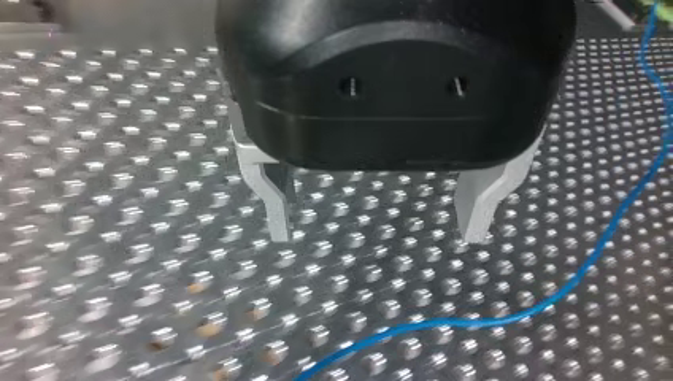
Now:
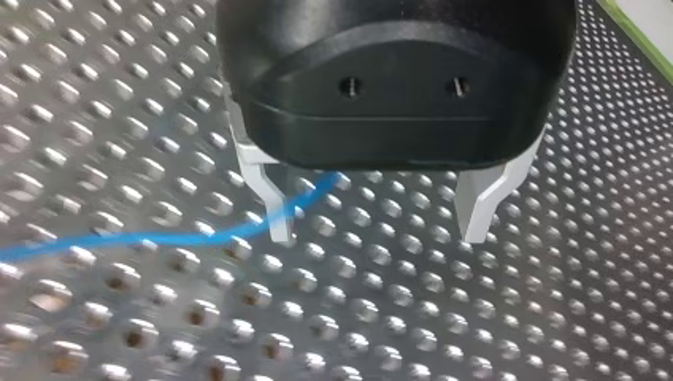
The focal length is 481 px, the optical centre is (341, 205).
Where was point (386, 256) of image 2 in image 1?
[577, 320]
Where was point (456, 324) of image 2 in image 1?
[641, 375]
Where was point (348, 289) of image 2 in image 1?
[556, 349]
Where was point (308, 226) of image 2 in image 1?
[516, 299]
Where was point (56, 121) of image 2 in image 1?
[342, 232]
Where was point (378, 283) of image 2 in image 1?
[576, 343]
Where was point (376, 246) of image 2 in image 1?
[568, 313]
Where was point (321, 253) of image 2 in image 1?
[530, 320]
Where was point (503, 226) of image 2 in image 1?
[661, 287]
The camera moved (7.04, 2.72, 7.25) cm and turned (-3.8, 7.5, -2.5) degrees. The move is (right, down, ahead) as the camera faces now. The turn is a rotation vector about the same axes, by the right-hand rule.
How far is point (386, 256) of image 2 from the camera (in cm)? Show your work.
Same point in image 1: (577, 320)
Lens distortion: small
Without the rotation = (577, 320) rotated by (3.8, -7.5, 2.5) degrees = (497, 290)
Disparity in x = 497 - 386 = 111 px
Pixels from centre = 497 - 341 = 156 px
Depth = (focal length × move right - pixels from centre × move ahead) / disparity = (481 × 7.04 - 156 × 7.25) / 111 = (3386.24 - 1131) / 111 = 2255.24 / 111 = 20.3 cm
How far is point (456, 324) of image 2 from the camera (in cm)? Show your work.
Same point in image 1: (641, 375)
Lens distortion: small
Without the rotation = (641, 375) rotated by (3.8, -7.5, 2.5) degrees = (549, 340)
Disparity in x = 549 - 456 = 93 px
Pixels from centre = 549 - 341 = 208 px
Depth = (focal length × move right - pixels from centre × move ahead) / disparity = (481 × 7.04 - 208 × 7.25) / 93 = (3386.24 - 1508) / 93 = 1878.24 / 93 = 20.2 cm
